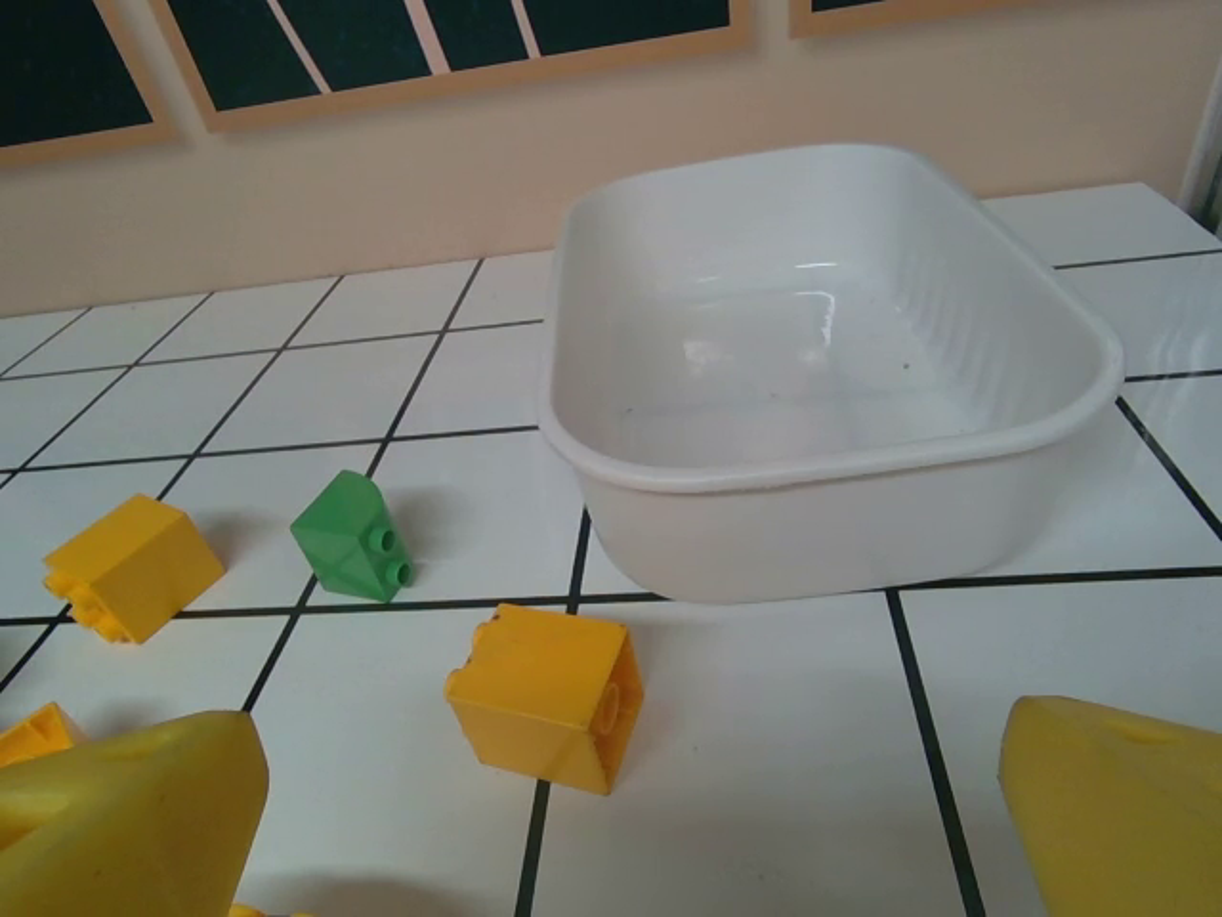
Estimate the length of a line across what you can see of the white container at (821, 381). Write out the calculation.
Actual size ≈ 15.9 cm
Edge pixels: (540, 407), (1110, 331)
Size in the image = √((1110 − 540)² + (407 − 331)²) = 575 px
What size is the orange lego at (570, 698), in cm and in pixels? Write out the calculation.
Actual size ≈ 4.8 cm
Edge pixels: (459, 669), (635, 716)
Size in the image = √((635 − 459)² + (716 − 669)²) = 182 px
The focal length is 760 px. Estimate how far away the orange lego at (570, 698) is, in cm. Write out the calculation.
Depth = focal length × actual size ÷ size in the image = 760 × 4.8 ÷ 182 = 20.0 cm
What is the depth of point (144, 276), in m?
0.523
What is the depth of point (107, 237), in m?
0.508
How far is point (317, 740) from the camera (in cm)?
22.1
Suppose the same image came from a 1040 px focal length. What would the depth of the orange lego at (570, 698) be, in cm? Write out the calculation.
Depth = focal length × actual size ÷ size in the image = 1040 × 4.8 ÷ 182 = 27.4 cm
